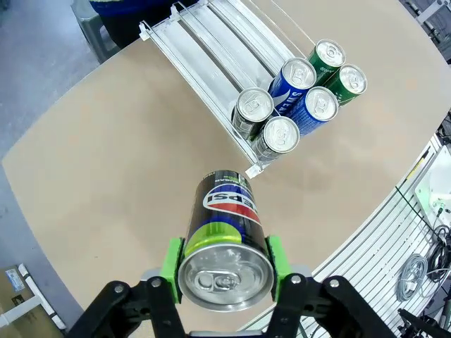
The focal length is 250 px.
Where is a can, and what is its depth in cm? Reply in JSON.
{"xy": [226, 272], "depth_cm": 11.7}
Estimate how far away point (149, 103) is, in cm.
45.8
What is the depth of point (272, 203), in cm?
45.8
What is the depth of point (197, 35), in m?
0.47
